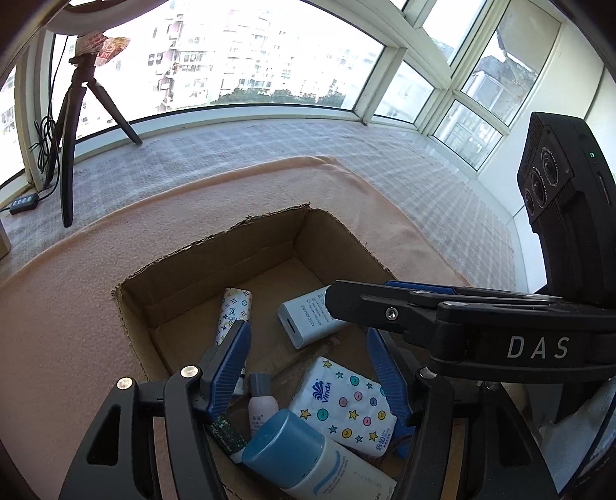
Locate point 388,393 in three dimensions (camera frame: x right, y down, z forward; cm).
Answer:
(3.1, 5.2, 8.0)

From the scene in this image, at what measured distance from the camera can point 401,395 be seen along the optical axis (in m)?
0.07

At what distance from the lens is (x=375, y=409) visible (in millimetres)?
136

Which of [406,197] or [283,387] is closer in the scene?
[283,387]

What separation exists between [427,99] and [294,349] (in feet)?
4.79

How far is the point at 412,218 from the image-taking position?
39.1cm

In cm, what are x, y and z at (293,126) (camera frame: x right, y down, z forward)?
(-3.7, -31.3, 48.0)

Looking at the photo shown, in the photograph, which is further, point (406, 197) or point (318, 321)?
point (406, 197)

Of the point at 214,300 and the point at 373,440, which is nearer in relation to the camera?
the point at 373,440

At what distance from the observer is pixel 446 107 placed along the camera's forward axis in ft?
3.29

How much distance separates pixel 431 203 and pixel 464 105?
1.12m

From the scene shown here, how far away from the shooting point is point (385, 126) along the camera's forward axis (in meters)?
0.84

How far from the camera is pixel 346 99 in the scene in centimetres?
64.0

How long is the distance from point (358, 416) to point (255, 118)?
0.54 metres

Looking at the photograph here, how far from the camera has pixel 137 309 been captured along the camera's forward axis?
0.12 meters

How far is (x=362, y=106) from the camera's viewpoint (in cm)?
67.5

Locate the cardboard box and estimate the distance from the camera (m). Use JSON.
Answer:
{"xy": [216, 250], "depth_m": 0.152}

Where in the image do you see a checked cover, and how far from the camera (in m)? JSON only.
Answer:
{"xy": [404, 153], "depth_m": 0.660}

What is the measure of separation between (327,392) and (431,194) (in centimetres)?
53.3
